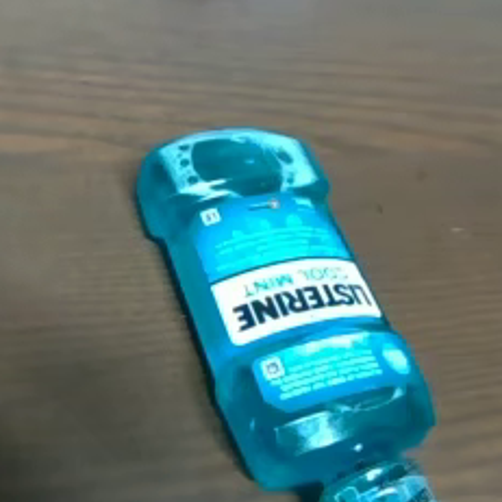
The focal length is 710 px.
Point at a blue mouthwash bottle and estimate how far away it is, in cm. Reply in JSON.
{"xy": [320, 387], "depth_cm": 21.2}
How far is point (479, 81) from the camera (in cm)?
43.3
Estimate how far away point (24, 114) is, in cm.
32.7
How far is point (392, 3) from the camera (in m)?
0.482
